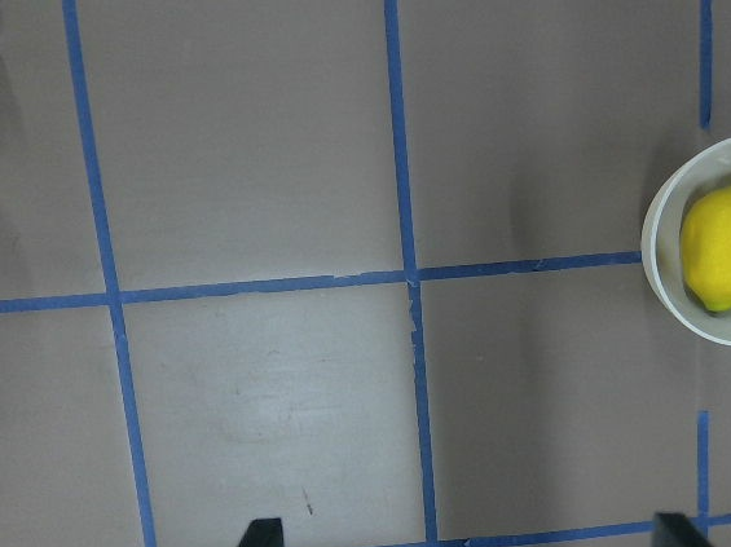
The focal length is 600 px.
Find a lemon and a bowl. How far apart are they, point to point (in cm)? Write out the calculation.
Lemon: pixel (727, 247), depth ≈ 43.9 cm
Bowl: pixel (673, 277), depth ≈ 49.5 cm
Offset in the image plane ≈ 2.5 cm
Depth offset = 49.5 − 43.9 = 5.6 cm
Total distance = √(offset in the image plane² + depth offset²) = √(2.5² + 5.6²) = 6.1 cm
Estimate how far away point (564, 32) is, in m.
0.464
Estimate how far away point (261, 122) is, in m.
0.465
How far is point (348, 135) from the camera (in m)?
0.469
